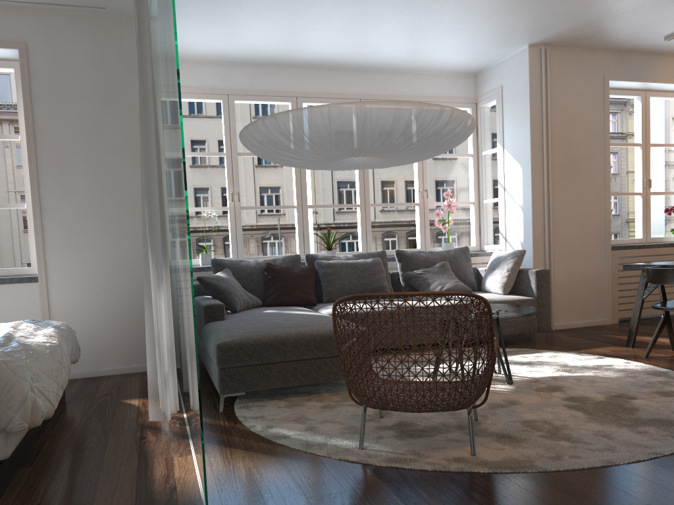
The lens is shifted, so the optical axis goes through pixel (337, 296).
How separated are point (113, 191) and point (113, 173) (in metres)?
0.14

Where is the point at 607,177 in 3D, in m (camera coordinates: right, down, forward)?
(2.76, -1.21, 5.95)

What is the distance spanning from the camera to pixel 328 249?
19.4ft

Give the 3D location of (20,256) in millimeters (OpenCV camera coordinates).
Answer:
(-30769, -3843, 56628)

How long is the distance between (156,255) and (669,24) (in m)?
5.05

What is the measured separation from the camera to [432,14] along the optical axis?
477 cm

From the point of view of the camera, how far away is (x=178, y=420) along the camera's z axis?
3226mm

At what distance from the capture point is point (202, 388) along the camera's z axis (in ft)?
13.1

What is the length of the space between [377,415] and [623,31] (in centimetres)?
453

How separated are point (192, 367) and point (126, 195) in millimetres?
2789

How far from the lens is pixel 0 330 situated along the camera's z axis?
316cm

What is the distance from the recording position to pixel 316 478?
2.31 metres

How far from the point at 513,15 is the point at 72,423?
455 centimetres

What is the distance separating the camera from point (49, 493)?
2.28 metres

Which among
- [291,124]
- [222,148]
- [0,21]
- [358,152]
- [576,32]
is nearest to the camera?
[291,124]

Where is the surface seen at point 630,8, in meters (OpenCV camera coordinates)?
(2.44, -2.39, 4.83)

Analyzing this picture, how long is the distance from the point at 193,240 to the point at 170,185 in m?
58.9

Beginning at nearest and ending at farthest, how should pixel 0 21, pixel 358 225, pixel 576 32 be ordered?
pixel 0 21 → pixel 576 32 → pixel 358 225

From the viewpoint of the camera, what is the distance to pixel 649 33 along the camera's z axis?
5.44 meters

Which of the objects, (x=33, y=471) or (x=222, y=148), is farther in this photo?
(x=222, y=148)

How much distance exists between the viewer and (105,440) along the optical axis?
2.92 m

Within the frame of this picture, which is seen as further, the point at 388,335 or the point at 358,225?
the point at 358,225

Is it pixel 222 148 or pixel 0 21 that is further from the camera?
pixel 222 148
